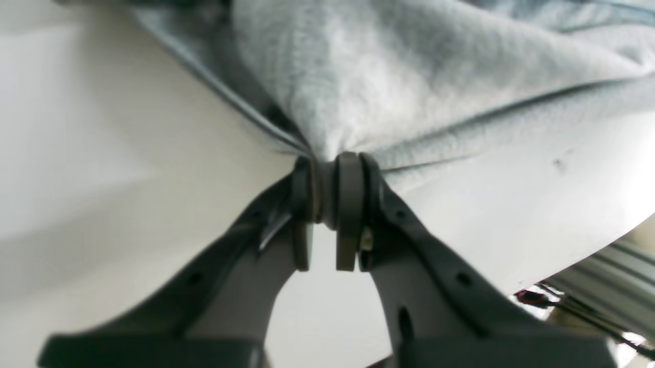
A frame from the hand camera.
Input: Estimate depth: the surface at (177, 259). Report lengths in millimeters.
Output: 129 millimeters
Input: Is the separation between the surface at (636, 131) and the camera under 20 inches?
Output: Yes
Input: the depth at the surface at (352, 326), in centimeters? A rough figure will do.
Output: 17 centimeters
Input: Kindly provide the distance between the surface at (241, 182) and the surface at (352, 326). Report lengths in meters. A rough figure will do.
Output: 0.11 meters
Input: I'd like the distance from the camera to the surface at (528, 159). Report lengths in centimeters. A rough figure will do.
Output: 18 centimeters
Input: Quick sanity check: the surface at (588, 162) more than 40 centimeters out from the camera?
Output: No
